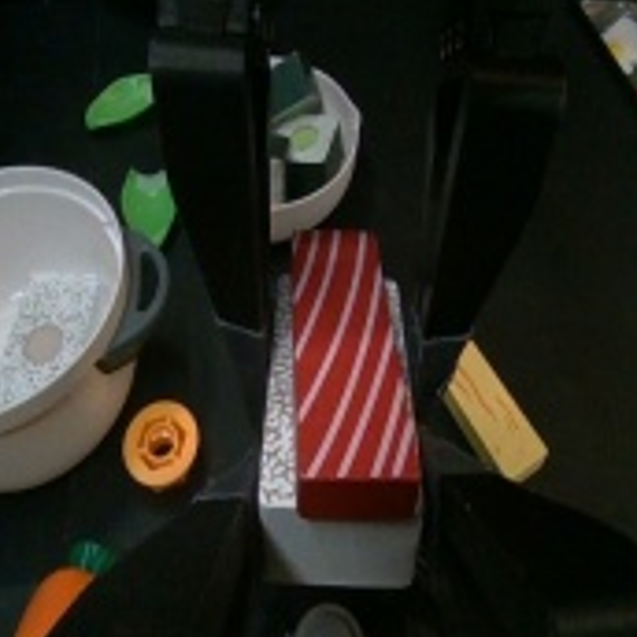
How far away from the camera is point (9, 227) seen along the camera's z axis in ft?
1.009

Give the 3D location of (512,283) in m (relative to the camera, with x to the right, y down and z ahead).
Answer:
(0.120, -0.016, 0.359)

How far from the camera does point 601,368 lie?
326 millimetres

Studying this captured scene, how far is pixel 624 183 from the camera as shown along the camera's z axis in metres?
0.410

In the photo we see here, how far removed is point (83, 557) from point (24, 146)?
282 mm

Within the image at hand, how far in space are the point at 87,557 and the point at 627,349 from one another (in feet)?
0.980

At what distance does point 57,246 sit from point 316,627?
0.673ft

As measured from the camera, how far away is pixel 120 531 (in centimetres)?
26.8

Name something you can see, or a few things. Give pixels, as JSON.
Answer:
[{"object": "salmon sushi", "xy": [353, 372]}]

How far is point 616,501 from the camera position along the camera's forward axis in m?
0.284

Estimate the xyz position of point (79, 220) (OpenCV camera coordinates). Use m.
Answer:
(-0.123, -0.038, 0.304)

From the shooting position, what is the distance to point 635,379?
1.060ft

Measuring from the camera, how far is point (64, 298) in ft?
1.001

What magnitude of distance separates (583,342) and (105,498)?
269 millimetres

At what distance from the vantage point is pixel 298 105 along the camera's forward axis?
405 mm
